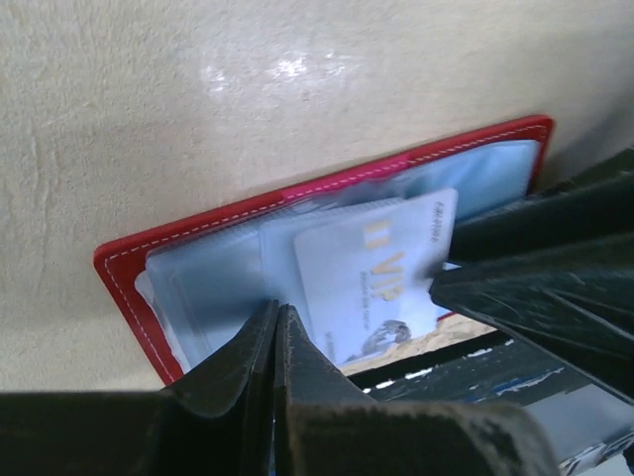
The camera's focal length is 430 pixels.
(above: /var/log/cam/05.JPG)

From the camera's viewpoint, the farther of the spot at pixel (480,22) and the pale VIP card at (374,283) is the pale VIP card at (374,283).
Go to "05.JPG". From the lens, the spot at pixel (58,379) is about 14.4 cm away.
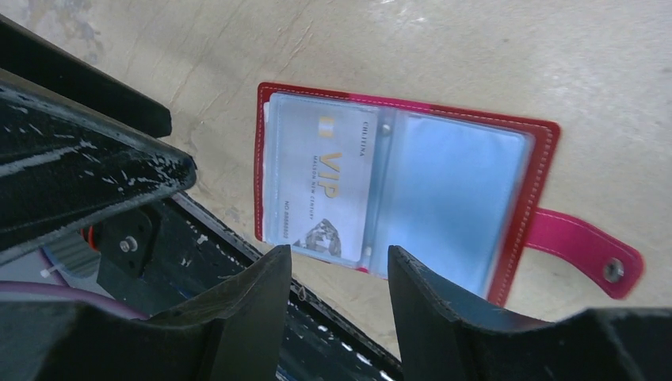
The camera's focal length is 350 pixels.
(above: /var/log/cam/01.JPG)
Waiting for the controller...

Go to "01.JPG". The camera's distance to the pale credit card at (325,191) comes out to 19.6 cm.
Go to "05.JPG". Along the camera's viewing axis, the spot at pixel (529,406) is 37.1 cm out.
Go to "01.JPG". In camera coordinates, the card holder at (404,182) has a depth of 17.9 cm.
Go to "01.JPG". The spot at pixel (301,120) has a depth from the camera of 18.8 cm.
